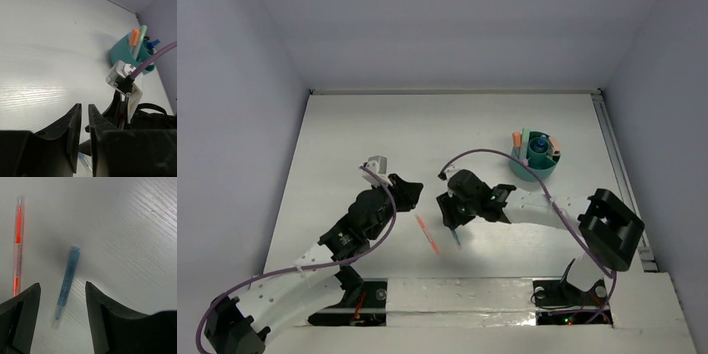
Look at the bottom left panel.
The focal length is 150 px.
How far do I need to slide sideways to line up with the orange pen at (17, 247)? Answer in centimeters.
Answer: I'd say 6.1 centimeters left.
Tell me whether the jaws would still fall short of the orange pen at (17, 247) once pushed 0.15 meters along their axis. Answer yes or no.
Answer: no
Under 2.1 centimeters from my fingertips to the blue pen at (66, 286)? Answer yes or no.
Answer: no
